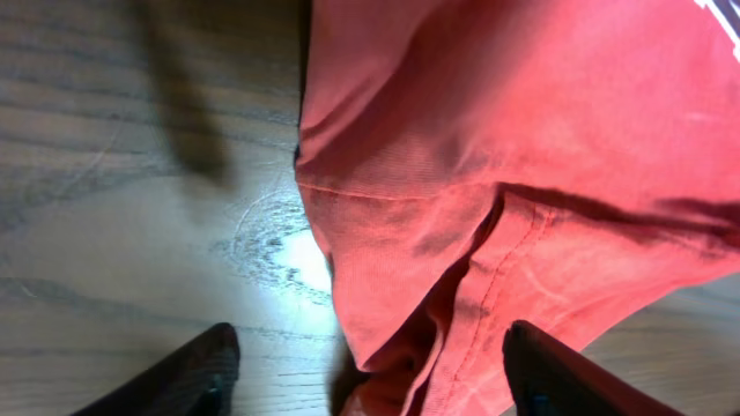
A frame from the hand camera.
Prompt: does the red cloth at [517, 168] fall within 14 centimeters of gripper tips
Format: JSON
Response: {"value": true}

